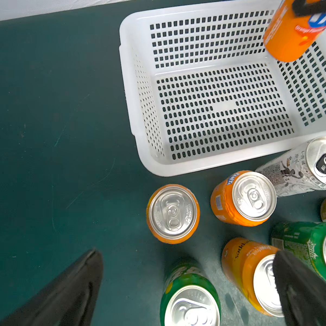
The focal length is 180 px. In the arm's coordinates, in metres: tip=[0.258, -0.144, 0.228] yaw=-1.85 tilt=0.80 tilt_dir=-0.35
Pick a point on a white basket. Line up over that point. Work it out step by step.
White basket: at (211, 163)
Spot straight below the gripper: (181, 242)
Gap right in the image ~ 0.038 m
Gap up in the image ~ 0.087 m
Image right, in the arm's axes = (cos(yaw), sin(yaw)) = (cos(-1.85), sin(-1.85)) = (-0.276, -0.961)
Image up, in the arm's axes = (-sin(yaw), cos(yaw)) = (0.961, -0.276)
Move = gap right * image right + gap up * image up = 0.038 * (-0.276, -0.961) + 0.087 * (0.961, -0.276) = (0.073, -0.061) m
New position = tip + move = (0.258, -0.144) + (0.073, -0.061) = (0.331, -0.205) m
Length of the move = sqrt(0.073**2 + (-0.061)**2) = 0.095 m
Already lined up (within 0.02 m)? 0.095 >= 0.02, so no
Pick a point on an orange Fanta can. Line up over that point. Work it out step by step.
Orange Fanta can: at (288, 36)
Spot straight below the gripper: (181, 242)
Gap right in the image ~ 0.132 m
Gap up in the image ~ 0.228 m
Image right, in the arm's axes = (cos(yaw), sin(yaw)) = (cos(-1.85), sin(-1.85)) = (-0.276, -0.961)
Image up, in the arm's axes = (-sin(yaw), cos(yaw)) = (0.961, -0.276)
Move = gap right * image right + gap up * image up = 0.132 * (-0.276, -0.961) + 0.228 * (0.961, -0.276) = (0.183, -0.190) m
New position = tip + move = (0.258, -0.144) + (0.183, -0.190) = (0.441, -0.334) m
Length of the move = sqrt(0.183**2 + (-0.190)**2) = 0.264 m
Already lined up (within 0.02 m)? 0.264 >= 0.02, so no
